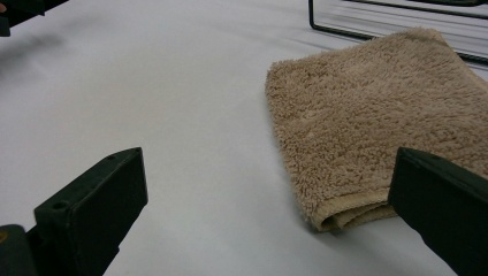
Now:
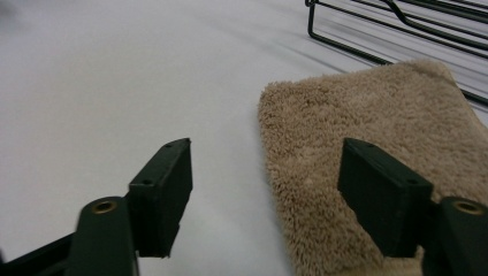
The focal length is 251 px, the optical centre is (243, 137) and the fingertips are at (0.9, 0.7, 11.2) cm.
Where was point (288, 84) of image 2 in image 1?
[290, 62]
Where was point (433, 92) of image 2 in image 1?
[425, 53]
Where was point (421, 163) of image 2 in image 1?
[416, 111]
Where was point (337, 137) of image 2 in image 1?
[336, 99]
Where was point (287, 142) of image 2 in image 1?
[290, 107]
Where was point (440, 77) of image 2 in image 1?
[431, 40]
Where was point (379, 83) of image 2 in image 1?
[374, 53]
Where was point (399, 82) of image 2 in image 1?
[393, 49]
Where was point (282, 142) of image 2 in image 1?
[286, 107]
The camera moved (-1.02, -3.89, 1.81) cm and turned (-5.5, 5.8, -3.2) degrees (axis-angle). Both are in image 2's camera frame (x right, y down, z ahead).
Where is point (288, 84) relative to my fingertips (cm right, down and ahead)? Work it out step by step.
Match in image 1: (290, 62)
Lens distortion: small
Corrected for the turn = (290, 62) rotated by (5.5, -5.8, 3.2) degrees = (270, 38)
Disparity in y = 38 - 84 = -46 px
Pixels from centre = 38 - 137 = -99 px
Depth = (focal length · move down - pixels from centre · move ahead) / disparity = (251 · (-3.89) - (-99) · 1.81) / (-46) = (-976.39 - (-179.19)) / (-46) = -797.2 / (-46) = 17.3 cm
Right of the camera = (x - centre x) · depth / focal length = (288 - 243) · 17.3 / 251 = 3.1 cm
Down from the camera = (y - centre y) · depth / focal length = (84 - 137) · 17.3 / 251 = -3.7 cm
Offset = (right, down, depth) - fingertips = (3.1, -3.7, 17.3) - (0.9, 0.7, 11.2) = (2.2, -4.4, 6.1) cm
Between the fingers? no
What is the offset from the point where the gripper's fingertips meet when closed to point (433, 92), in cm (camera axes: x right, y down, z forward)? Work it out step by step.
Match in image 1: (425, 53)
Lens distortion: small
Corrected for the turn = (425, 53) rotated by (5.5, -5.8, 3.2) degrees = (399, 41)
Disparity in y = 41 - 92 = -51 px
Pixels from centre = 41 - 137 = -96 px
Depth = (focal length · move down - pixels from centre · move ahead) / disparity = (251 · (-3.89) - (-96) · 1.81) / (-51) = (-976.39 - (-173.76)) / (-51) = -802.63 / (-51) = 15.7 cm
Right of the camera = (x - centre x) · depth / focal length = (433 - 243) · 15.7 / 251 = 11.9 cm
Down from the camera = (y - centre y) · depth / focal length = (92 - 137) · 15.7 / 251 = -2.8 cm
Offset = (right, down, depth) - fingertips = (11.9, -2.8, 15.7) - (0.9, 0.7, 11.2) = (11.0, -3.5, 4.5) cm
Between the fingers? no
